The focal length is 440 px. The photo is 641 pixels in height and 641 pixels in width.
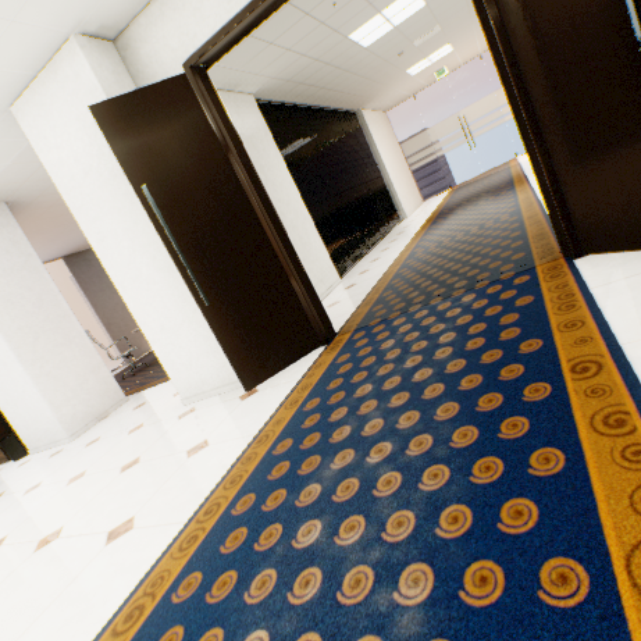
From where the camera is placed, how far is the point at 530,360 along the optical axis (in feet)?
6.77

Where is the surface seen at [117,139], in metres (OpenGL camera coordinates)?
(-1.51, 1.33, -3.27)

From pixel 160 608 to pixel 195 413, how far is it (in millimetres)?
2340

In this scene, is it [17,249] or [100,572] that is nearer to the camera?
[100,572]

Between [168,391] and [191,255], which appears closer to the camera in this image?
[191,255]

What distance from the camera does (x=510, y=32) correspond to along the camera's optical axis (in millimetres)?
2746

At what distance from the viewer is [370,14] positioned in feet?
19.6

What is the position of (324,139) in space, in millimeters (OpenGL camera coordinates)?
(55, 3596, -9116)

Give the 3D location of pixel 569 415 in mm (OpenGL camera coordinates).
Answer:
(858, -333, -1590)

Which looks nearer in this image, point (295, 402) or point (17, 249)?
point (295, 402)

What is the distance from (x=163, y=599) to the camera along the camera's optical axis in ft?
5.22

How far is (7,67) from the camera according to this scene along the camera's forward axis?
10.6 ft

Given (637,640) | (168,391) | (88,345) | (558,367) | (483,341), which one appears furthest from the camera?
(88,345)

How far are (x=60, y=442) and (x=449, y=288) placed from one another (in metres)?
4.90

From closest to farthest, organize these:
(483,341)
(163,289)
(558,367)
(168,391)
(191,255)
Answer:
(558,367) < (483,341) < (191,255) < (163,289) < (168,391)

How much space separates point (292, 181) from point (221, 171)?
327 cm

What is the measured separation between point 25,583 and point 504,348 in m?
2.81

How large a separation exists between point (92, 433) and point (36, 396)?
2.68 feet

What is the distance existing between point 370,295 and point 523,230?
5.32ft

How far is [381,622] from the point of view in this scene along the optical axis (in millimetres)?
1130

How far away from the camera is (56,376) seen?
5.30 m

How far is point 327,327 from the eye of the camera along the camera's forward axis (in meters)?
3.99

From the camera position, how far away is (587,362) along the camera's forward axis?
1.85m
